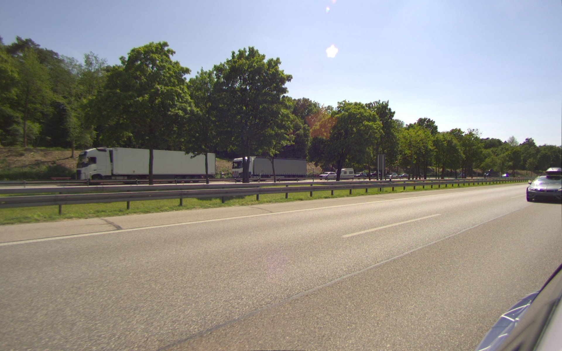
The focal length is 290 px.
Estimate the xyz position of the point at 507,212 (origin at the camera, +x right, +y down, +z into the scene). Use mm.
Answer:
(8867, 1487, 11167)

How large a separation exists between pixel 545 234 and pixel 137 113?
1787 centimetres

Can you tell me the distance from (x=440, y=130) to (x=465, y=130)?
19781 mm

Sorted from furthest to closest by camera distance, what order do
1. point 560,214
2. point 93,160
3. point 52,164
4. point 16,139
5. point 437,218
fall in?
point 16,139 > point 52,164 > point 93,160 > point 560,214 > point 437,218

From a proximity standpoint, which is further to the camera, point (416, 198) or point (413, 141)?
point (413, 141)

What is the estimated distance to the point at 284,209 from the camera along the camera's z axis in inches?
452

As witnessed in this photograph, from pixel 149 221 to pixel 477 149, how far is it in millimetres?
82093

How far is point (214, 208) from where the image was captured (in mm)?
11524

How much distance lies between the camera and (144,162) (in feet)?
112

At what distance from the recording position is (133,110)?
1694cm

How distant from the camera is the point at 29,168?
36501 millimetres

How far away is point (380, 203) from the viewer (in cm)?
1408

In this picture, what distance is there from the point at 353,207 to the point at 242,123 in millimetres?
15843

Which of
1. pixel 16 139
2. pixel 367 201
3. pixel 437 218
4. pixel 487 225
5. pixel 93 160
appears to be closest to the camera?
pixel 487 225

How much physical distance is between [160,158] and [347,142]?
2271 cm

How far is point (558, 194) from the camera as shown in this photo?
50.6 ft

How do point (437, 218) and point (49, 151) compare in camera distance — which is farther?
point (49, 151)

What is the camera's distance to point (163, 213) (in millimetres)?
9999

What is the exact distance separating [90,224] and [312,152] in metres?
34.0

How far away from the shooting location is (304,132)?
62421mm

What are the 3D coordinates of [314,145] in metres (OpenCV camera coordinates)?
(4.99, -3.41, 39.12)

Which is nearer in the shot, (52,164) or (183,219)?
(183,219)

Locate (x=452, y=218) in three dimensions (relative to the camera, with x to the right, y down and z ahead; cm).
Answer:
(574, 145, 954)
